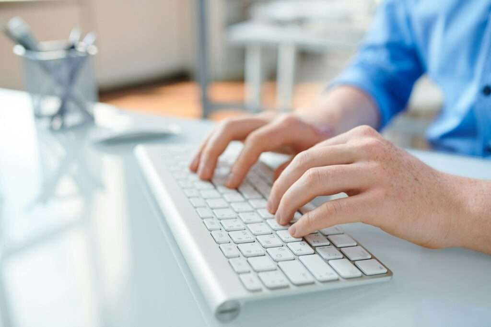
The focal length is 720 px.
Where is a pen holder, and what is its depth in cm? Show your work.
Location: (61, 85)
Edges: (17, 44), (82, 123)
Size in pixels = sqrt((82 - 17)^2 + (123 - 44)^2) = 102 px
Real size: about 12.2 cm
Depth = focal length * real size / size in pixels = 720 * 12.2 / 102 = 86.1 cm
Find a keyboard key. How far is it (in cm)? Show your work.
Location: (319, 267)
Edges: (301, 256), (334, 280)
Size in pixels = sqrt((334 - 301)^2 + (280 - 256)^2) = 41 px
Real size: about 3.0 cm
Depth = focal length * real size / size in pixels = 720 * 3.0 / 41 = 52.7 cm
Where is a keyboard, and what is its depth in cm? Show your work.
Location: (247, 235)
Edges: (137, 158), (384, 280)
Size in pixels = sqrt((384 - 137)^2 + (280 - 158)^2) = 275 px
Real size: about 21.4 cm
Depth = focal length * real size / size in pixels = 720 * 21.4 / 275 = 56.0 cm
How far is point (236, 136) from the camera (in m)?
0.71
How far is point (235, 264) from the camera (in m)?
0.53
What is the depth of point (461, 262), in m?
0.57
